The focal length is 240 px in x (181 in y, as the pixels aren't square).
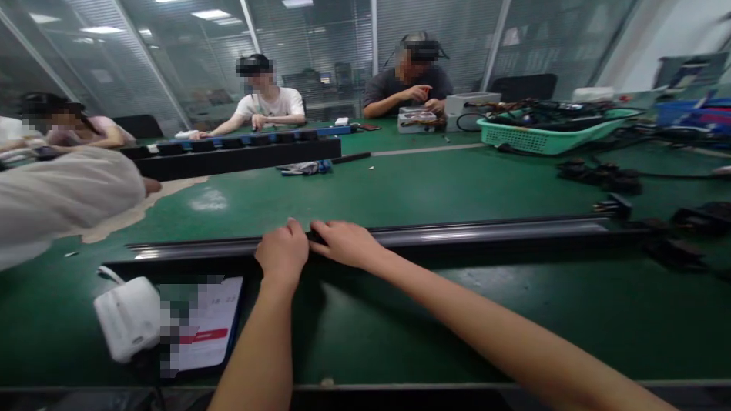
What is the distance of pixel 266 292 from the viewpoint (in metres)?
0.28

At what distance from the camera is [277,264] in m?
0.30

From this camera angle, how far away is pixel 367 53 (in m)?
4.42

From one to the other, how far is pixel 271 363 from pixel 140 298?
0.805ft

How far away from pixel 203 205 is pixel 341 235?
1.612 ft

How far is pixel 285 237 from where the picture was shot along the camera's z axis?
1.098 ft

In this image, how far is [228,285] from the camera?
13.94 inches

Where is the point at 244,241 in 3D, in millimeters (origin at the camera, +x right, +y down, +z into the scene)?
(-241, 96, 451)

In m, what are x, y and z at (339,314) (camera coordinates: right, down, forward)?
(-0.039, 0.202, 0.341)

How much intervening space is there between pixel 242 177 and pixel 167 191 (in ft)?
0.78

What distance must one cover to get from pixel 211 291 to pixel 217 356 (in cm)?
11.6

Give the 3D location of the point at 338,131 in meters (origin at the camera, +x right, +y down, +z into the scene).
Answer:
(-0.144, -0.496, 1.187)

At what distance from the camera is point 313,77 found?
11.717 feet

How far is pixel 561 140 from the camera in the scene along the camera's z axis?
30.79 inches

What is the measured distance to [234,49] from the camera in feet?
16.99

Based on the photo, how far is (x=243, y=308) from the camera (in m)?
0.33

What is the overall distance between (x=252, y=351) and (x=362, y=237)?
20.8 centimetres
